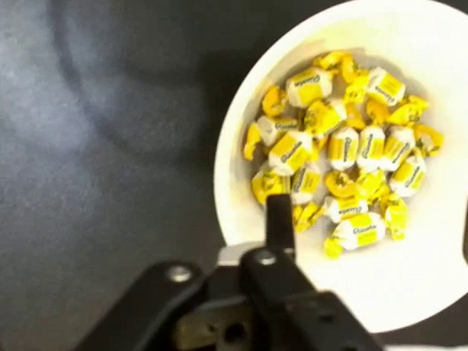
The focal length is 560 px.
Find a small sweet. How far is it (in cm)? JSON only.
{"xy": [359, 231], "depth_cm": 31.8}
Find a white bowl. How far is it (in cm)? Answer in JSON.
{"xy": [396, 281], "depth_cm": 30.4}
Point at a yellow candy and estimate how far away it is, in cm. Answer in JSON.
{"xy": [274, 99], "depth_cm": 29.4}
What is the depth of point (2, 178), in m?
0.290
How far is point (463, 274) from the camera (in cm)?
29.1
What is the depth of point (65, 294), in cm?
31.6
